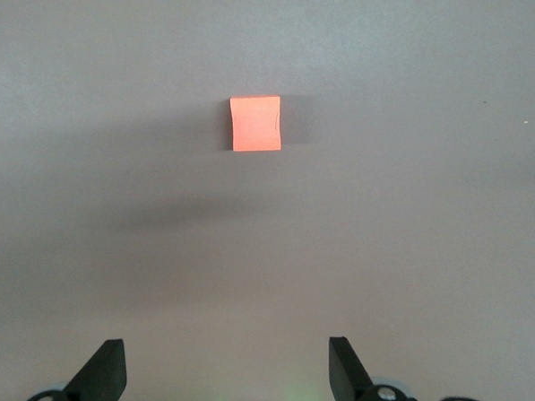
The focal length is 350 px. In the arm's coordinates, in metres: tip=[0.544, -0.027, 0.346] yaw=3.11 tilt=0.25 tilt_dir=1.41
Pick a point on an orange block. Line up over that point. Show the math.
Orange block: at (256, 122)
Where the gripper would land: (248, 170)
Error right in the picture ≈ 0.013 m
Error up in the picture ≈ 0.070 m
Picture right, in the arm's axes = (cos(yaw), sin(yaw)) = (cos(3.11), sin(3.11)) = (-1.000, 0.032)
Picture up, in the arm's axes = (-sin(yaw), cos(yaw)) = (-0.032, -1.000)
Move = error right × picture right + error up × picture up = 0.013 × (-1.000, 0.032) + 0.070 × (-0.032, -1.000) = (-0.015, -0.070) m
Goal = tip + move = (0.544, -0.027) + (-0.015, -0.070) = (0.529, -0.097) m
Distance to move = √((-0.015)² + (-0.070)²) = 0.072 m
Lined up before the move (within 0.02 m)? 0.072 ≥ 0.02, so no
